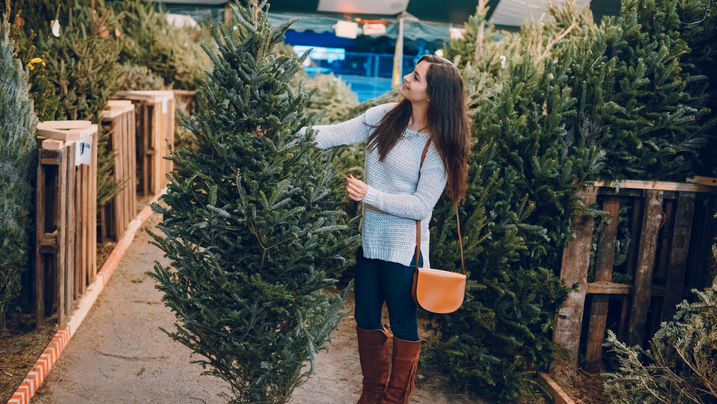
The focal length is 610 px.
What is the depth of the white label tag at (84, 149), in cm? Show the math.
Edges: (82, 132), (80, 165)
Real span ≈ 23.5 cm
Span in pixels = √((82 - 80)² + (165 - 132)²) = 33 px
Distance = focal length × real span / span in pixels = 610 × 23.5 / 33 = 434.4 cm
